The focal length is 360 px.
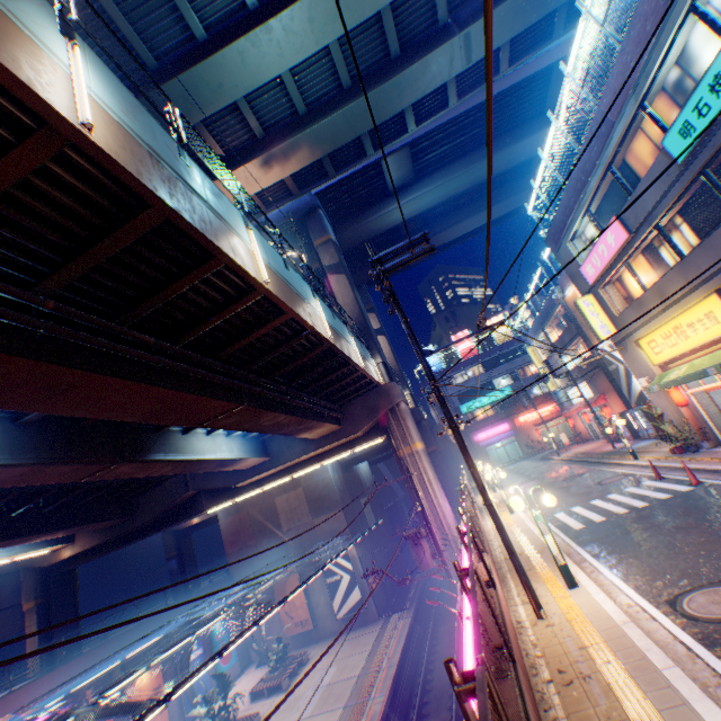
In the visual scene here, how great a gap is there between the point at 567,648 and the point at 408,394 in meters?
31.3

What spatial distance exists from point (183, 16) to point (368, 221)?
18274 millimetres

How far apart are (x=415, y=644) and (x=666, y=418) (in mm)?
21459

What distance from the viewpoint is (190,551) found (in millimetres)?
41562

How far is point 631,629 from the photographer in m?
6.00

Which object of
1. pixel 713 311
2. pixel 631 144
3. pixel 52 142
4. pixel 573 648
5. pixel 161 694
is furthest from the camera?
pixel 631 144

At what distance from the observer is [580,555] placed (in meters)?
10.2

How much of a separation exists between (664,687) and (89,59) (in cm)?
1251

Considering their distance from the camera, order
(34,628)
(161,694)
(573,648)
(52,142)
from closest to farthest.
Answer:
(52,142) < (573,648) < (161,694) < (34,628)

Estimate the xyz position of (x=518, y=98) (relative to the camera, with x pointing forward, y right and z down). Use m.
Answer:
(27.72, 12.17, -20.14)

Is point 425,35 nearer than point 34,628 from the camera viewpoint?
Yes

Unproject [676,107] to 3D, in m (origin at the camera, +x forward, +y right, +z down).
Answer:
(10.93, 9.58, -7.67)

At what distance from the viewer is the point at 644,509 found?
39.0 ft

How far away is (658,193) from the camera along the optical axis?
12.1 meters

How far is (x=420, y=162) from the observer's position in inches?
1184

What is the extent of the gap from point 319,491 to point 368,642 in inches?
466

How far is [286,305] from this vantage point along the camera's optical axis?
35.7 ft

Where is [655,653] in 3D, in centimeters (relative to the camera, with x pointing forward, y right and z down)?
(527, 430, 429)

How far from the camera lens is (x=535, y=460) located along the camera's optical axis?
4094 centimetres

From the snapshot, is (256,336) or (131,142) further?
(256,336)

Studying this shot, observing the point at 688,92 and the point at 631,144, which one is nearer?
the point at 688,92

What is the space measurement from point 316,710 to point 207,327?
2228cm

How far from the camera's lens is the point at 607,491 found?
623 inches
